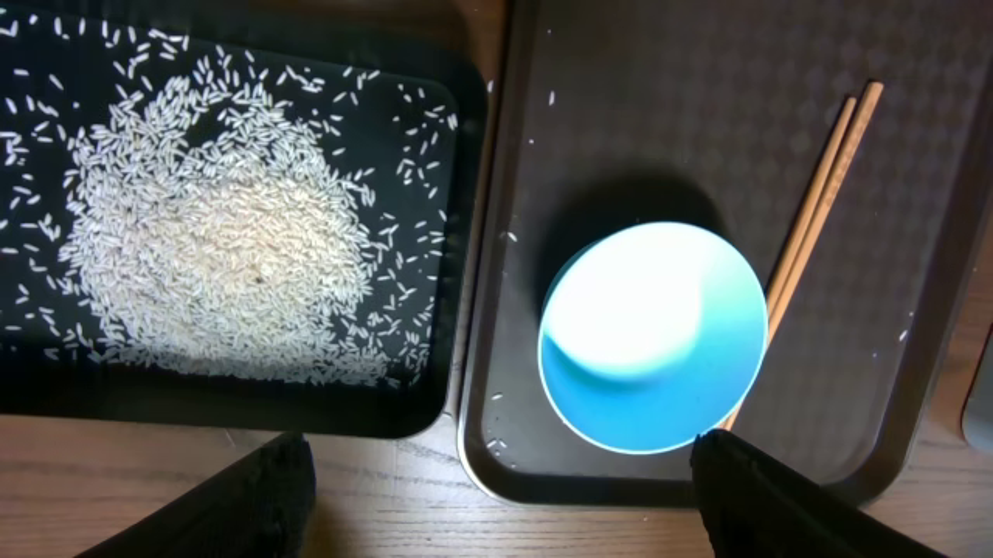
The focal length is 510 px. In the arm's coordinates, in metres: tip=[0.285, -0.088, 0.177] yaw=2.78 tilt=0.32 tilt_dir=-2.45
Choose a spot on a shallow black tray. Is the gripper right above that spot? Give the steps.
Shallow black tray: at (84, 389)
Spot straight below the gripper: (443, 281)
Gap right in the image ≈ -0.177 m
Gap up in the image ≈ -0.051 m
Image right, in the arm's axes = (cos(yaw), sin(yaw)) = (cos(2.78), sin(2.78)) = (-0.935, 0.354)
Image up, in the arm's axes = (-sin(yaw), cos(yaw)) = (-0.354, -0.935)
Move = gap right · image right + gap up · image up = -0.177 · (-0.935, 0.354) + (-0.051) · (-0.354, -0.935) = (0.184, -0.015) m
Target = tip + move = (0.285, -0.088) + (0.184, -0.015) = (0.469, -0.103) m
Distance to move = √(0.184² + (-0.015)²) = 0.185 m
Lined up (within 0.02 m)? 0.185 ≥ 0.02, so no
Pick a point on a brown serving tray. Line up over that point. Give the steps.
Brown serving tray: at (702, 86)
Spot straight below the gripper: (443, 281)
Gap right in the image ≈ 0.140 m
Gap up in the image ≈ 0.107 m
Image right, in the arm's axes = (cos(yaw), sin(yaw)) = (cos(2.78), sin(2.78)) = (-0.935, 0.354)
Image up, in the arm's axes = (-sin(yaw), cos(yaw)) = (-0.354, -0.935)
Move = gap right · image right + gap up · image up = 0.140 · (-0.935, 0.354) + 0.107 · (-0.354, -0.935) = (-0.169, -0.050) m
Target = tip + move = (0.285, -0.088) + (-0.169, -0.050) = (0.116, -0.138) m
Distance to move = √((-0.169)² + (-0.050)²) = 0.176 m
Lined up already (within 0.02 m)? 0.176 ≥ 0.02, so no
